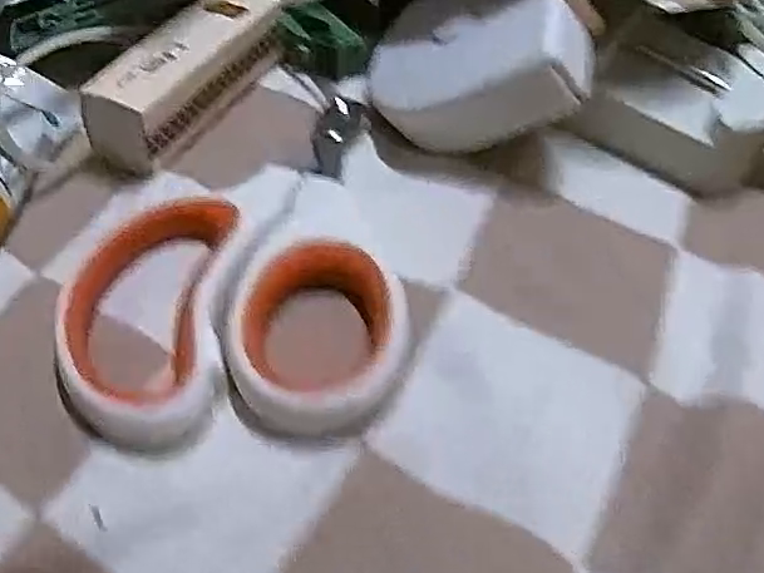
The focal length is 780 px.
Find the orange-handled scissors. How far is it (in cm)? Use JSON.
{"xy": [284, 237], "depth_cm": 14.5}
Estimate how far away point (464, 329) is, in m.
0.139
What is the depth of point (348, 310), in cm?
14.2
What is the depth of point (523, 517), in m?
0.119
